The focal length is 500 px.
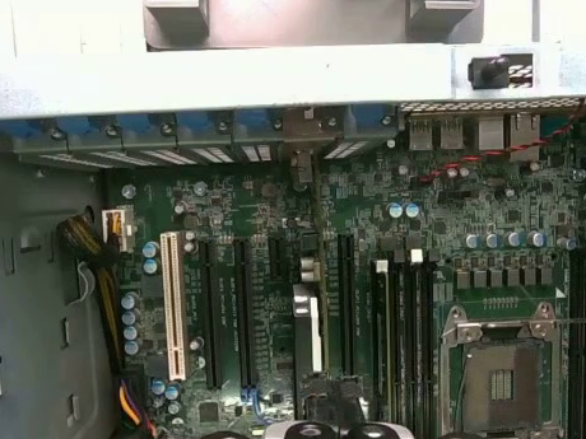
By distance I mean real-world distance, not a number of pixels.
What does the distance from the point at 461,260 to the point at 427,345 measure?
56 millimetres

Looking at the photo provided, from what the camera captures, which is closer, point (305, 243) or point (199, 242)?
point (305, 243)

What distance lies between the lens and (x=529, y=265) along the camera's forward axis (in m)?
0.303

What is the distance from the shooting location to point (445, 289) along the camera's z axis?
302mm

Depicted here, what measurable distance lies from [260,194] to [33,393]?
0.155 metres

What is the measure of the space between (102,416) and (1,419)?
104mm

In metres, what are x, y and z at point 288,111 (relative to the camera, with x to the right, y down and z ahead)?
(-0.002, -0.040, 0.186)

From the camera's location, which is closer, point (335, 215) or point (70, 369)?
point (70, 369)

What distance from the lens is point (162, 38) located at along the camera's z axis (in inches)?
12.04

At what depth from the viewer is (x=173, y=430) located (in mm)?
300

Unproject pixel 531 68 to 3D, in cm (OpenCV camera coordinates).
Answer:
(7.2, -4.5, 15.0)

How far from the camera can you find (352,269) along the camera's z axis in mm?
293

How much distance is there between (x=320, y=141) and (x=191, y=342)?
0.160m

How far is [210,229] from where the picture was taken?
0.297 metres

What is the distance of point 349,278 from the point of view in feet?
0.966

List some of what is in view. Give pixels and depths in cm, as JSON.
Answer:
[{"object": "empty processor socket", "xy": [506, 377], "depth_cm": 30.5}, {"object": "gpu", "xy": [303, 314], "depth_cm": 23.1}]

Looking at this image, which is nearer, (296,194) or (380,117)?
(380,117)

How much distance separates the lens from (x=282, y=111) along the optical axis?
18.5 cm
